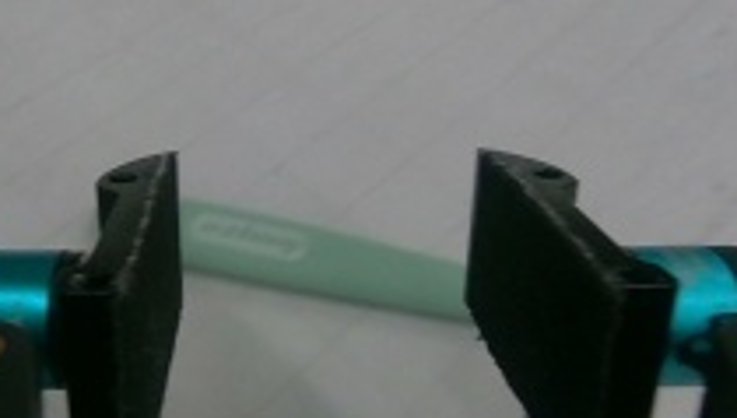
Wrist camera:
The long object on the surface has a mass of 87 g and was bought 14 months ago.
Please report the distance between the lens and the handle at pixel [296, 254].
Around 16.2 centimeters.
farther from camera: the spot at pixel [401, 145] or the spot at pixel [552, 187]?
The spot at pixel [401, 145].
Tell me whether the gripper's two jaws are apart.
Yes, they're apart.
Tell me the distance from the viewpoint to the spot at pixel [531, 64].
Around 20.8 centimeters.
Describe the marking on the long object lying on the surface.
It has a pale, rounded label-like patch with blurry raised-looking lettering.
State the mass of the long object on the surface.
The long object has a mass of 87 g.
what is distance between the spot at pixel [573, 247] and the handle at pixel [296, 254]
Around 8.8 centimeters.
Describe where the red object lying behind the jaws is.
It's pale green, not red.
